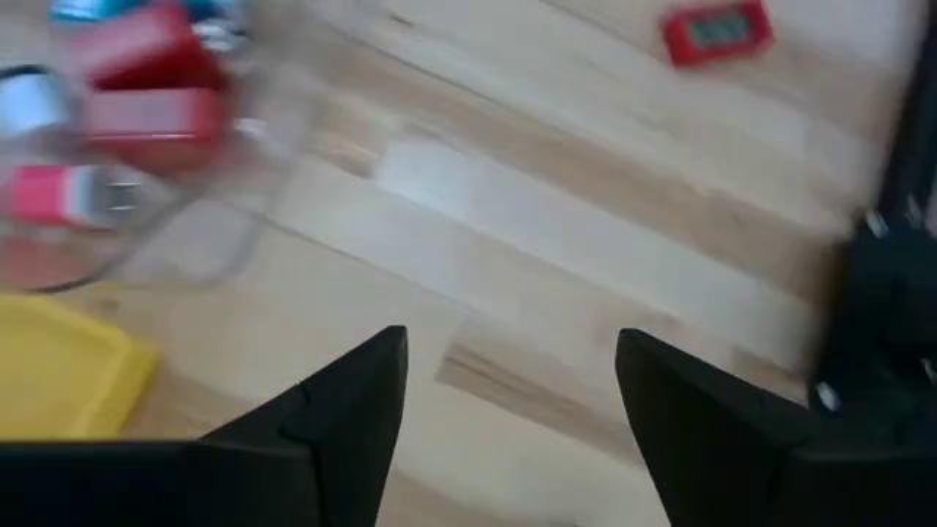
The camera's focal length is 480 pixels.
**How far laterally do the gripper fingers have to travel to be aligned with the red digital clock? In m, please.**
Roughly 0.144m to the right for the red digital clock.

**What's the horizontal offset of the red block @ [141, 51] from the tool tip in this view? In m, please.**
Probably 0.169m to the left.

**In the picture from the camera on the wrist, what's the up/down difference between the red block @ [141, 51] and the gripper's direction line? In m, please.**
You need 0.073m up.

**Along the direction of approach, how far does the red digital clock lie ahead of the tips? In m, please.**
About 0.240m.

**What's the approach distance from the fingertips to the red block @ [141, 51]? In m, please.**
0.152m along the approach axis.

